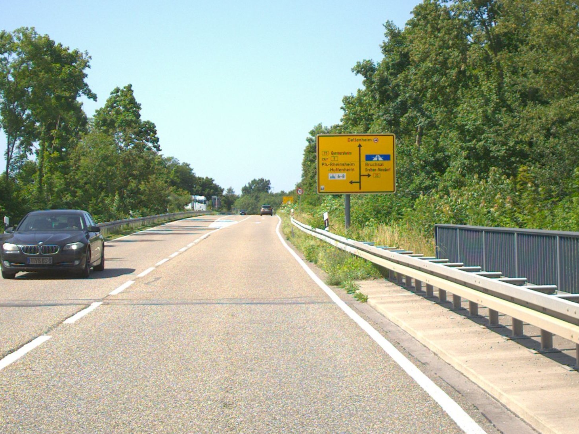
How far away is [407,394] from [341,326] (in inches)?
238

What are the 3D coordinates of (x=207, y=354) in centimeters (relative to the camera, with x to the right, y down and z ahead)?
(-80, 134, 1325)

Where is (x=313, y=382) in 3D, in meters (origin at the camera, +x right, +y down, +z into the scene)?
(0.20, 1.36, 11.21)

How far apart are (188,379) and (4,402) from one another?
5.98 ft

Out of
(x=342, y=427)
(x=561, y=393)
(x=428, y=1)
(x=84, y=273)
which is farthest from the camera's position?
(x=428, y=1)

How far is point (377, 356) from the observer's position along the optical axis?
1315cm

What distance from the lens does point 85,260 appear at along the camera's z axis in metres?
29.7

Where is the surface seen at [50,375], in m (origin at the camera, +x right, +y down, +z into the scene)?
(-2.05, 1.35, 11.59)

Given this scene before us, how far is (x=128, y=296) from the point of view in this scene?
21.9 m

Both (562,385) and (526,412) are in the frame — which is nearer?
(526,412)

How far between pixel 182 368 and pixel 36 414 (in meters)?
2.83

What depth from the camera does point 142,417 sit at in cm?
931

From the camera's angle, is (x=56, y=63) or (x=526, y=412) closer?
(x=526, y=412)

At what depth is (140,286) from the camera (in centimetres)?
2458

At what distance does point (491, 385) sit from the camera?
10984 millimetres

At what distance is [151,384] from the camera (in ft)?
36.3

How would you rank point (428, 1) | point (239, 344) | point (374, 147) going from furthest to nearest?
1. point (374, 147)
2. point (428, 1)
3. point (239, 344)

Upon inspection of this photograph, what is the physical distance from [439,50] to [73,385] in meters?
37.4

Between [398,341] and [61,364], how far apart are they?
3939mm

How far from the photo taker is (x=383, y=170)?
57.2m

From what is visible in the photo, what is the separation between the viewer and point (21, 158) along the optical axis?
74.2 metres

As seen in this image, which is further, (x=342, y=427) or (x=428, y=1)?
(x=428, y=1)

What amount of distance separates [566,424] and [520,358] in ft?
11.4
